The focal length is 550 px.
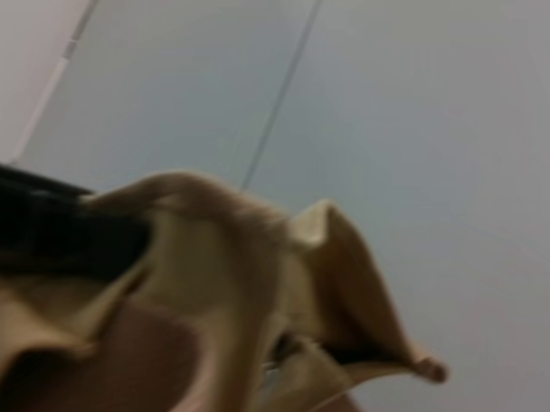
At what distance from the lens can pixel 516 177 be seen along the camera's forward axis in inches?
20.75

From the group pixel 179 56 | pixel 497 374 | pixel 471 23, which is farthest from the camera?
pixel 179 56

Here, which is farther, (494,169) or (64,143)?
(64,143)

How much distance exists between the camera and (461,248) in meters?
0.53

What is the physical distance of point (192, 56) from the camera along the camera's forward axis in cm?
77.1

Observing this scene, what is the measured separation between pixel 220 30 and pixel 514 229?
18.62 inches

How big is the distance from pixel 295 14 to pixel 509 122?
31.5 centimetres

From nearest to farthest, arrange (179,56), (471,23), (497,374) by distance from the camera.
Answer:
(497,374) → (471,23) → (179,56)

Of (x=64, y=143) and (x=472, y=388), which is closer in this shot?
(x=472, y=388)

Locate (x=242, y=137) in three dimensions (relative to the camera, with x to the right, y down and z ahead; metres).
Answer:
(-0.040, -0.085, 0.684)

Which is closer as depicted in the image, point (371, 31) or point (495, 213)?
point (495, 213)

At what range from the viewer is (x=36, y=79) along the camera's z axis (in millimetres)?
873

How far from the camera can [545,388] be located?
45.9 cm

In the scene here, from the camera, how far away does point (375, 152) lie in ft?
1.97

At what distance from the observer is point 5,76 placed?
2.724 feet

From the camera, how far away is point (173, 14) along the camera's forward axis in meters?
0.82

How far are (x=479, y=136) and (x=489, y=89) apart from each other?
2.12 inches

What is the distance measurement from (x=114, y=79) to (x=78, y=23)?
14.5cm

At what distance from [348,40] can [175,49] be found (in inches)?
10.40

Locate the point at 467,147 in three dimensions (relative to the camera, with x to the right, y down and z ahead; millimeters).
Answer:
(195, -59, 557)

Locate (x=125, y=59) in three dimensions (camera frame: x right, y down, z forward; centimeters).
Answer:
(-22.5, -22.1, 83.2)

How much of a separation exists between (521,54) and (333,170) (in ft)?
0.74

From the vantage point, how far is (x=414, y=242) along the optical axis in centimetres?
54.8
